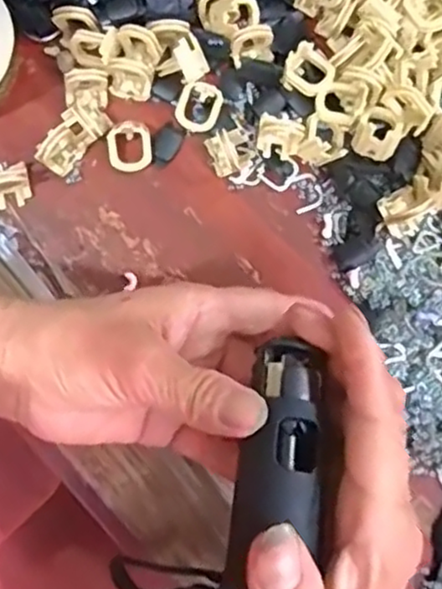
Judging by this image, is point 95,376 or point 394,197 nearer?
point 95,376

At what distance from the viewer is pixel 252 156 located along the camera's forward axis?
33.0cm

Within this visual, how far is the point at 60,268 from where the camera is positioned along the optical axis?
0.33 meters

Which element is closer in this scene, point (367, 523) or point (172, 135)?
point (367, 523)

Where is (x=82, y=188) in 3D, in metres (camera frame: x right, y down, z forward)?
(-0.071, -0.055, 0.330)

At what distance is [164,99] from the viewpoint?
33.3 centimetres

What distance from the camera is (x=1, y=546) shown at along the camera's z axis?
1.058 ft

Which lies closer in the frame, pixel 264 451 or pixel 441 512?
pixel 264 451

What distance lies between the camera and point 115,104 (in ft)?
1.08

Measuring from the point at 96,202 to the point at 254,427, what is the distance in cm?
15.3

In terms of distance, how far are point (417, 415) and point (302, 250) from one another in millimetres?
95

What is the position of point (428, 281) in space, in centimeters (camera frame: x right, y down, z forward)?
(10.1, -0.8, 32.7)

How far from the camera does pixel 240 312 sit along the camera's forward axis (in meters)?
0.27

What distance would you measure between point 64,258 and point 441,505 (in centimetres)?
21.6

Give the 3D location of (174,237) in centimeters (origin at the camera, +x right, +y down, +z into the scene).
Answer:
(-2.4, -3.0, 33.4)

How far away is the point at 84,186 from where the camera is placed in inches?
12.98

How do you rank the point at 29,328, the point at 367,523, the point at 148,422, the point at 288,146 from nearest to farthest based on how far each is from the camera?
the point at 367,523
the point at 29,328
the point at 148,422
the point at 288,146

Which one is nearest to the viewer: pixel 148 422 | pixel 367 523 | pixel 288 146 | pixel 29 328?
pixel 367 523

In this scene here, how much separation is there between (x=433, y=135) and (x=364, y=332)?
0.470ft

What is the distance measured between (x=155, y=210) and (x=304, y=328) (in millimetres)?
122

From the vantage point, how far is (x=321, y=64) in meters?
0.32

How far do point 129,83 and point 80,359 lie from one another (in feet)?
0.52

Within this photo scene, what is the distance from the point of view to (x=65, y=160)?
327mm
